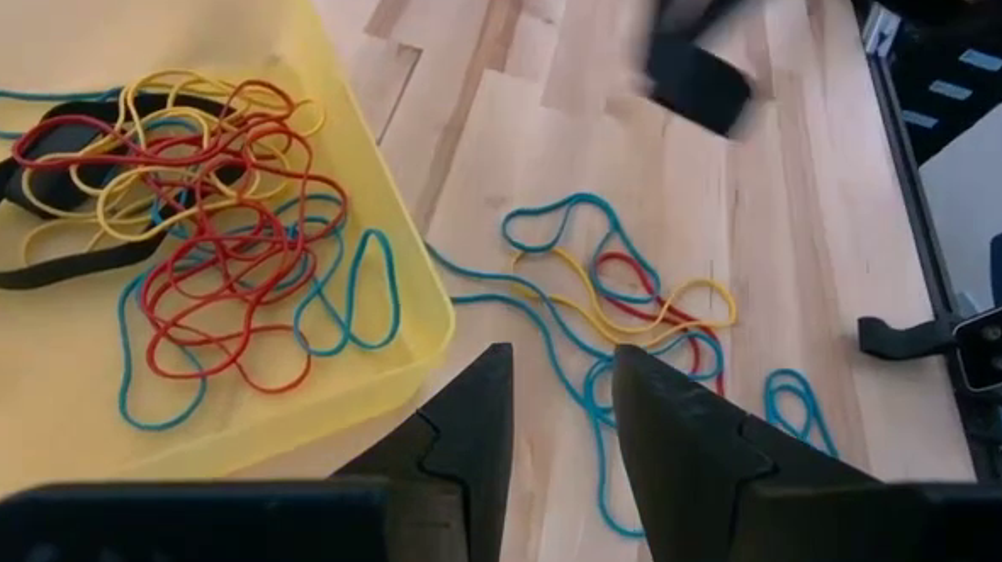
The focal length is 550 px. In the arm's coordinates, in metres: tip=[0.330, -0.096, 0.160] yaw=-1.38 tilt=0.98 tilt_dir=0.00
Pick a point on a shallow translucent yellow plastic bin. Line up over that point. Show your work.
Shallow translucent yellow plastic bin: at (94, 22)
Spot straight below the gripper: (446, 517)
Gap right in the picture ≈ -0.234 m
Gap up in the picture ≈ 0.264 m
Picture right, in the arm's axes = (cos(yaw), sin(yaw)) = (cos(-1.38), sin(-1.38)) = (0.190, -0.982)
Picture up, in the arm's axes = (-sin(yaw), cos(yaw)) = (0.982, 0.190)
Move = gap right * picture right + gap up * picture up = -0.234 * (0.190, -0.982) + 0.264 * (0.982, 0.190) = (0.215, 0.280) m
Target = tip + move = (0.330, -0.096) + (0.215, 0.280) = (0.545, 0.184) m
Length of the move = sqrt(0.215^2 + 0.280^2) = 0.353 m
Lined up before moving (within 0.02 m)? 0.353 >= 0.02, so no
